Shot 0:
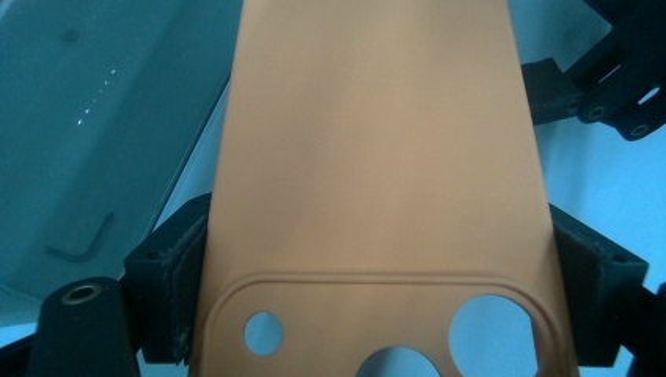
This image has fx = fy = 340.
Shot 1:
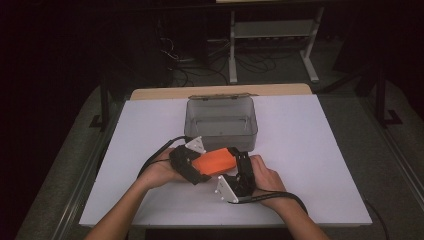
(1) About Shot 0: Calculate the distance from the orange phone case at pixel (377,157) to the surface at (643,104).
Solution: 11.0 cm
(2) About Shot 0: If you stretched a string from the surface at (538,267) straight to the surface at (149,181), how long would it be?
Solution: 14.6 cm
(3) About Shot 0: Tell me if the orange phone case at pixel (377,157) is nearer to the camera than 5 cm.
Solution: No
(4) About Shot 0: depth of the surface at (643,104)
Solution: 12.0 cm
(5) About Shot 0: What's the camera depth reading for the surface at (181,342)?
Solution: 6.8 cm
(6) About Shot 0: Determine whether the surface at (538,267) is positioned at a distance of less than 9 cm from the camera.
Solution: Yes
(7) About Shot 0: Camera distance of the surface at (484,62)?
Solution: 8.7 cm
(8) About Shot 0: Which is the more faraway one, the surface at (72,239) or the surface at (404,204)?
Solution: The surface at (72,239)
